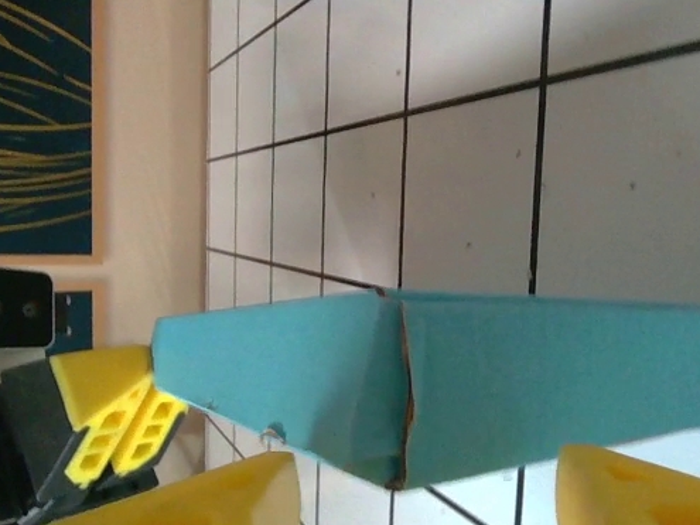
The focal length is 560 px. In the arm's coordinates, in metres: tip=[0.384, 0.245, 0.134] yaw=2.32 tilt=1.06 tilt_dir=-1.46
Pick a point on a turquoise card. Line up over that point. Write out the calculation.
Turquoise card: at (415, 389)
Spot straight below the gripper: (424, 478)
Gap right in the picture ≈ 0.007 m
Gap up in the picture ≈ 0.016 m
Picture right, in the arm's axes = (cos(yaw), sin(yaw)) = (cos(2.32), sin(2.32)) = (-0.681, 0.732)
Picture up, in the arm's axes = (-sin(yaw), cos(yaw)) = (-0.732, -0.681)
Move = gap right * picture right + gap up * picture up = 0.007 * (-0.681, 0.732) + 0.016 * (-0.732, -0.681) = (-0.016, -0.006) m
Goal = tip + move = (0.384, 0.245) + (-0.016, -0.006) = (0.368, 0.239) m
Distance to move = sqrt((-0.016)^2 + (-0.006)^2) = 0.017 m
Lined up to begin with (within 0.02 m)? 0.017 < 0.02, so yes
